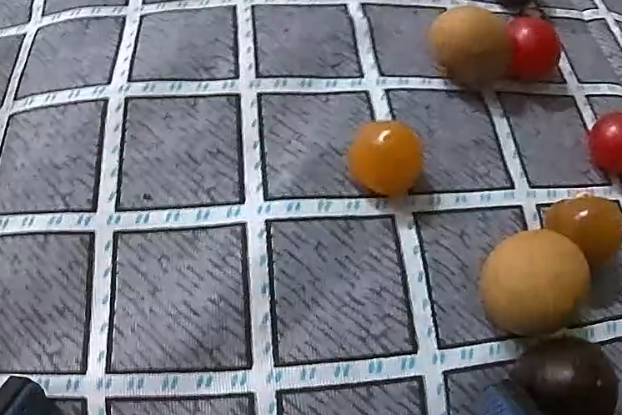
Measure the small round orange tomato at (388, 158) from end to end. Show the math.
Real size ≈ 1.9 cm
Opposite edges: (347, 158), (422, 158)
Apparent size = 422 - 347 = 75 px
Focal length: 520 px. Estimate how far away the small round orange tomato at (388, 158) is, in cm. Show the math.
Depth = focal length × real size / apparent size = 520 × 1.9 / 75 = 13.2 cm
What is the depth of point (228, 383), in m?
0.113
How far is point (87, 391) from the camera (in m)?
0.111
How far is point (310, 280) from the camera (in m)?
0.124
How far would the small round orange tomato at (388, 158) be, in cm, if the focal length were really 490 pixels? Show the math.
Depth = focal length × real size / apparent size = 490 × 1.9 / 75 = 12.4 cm
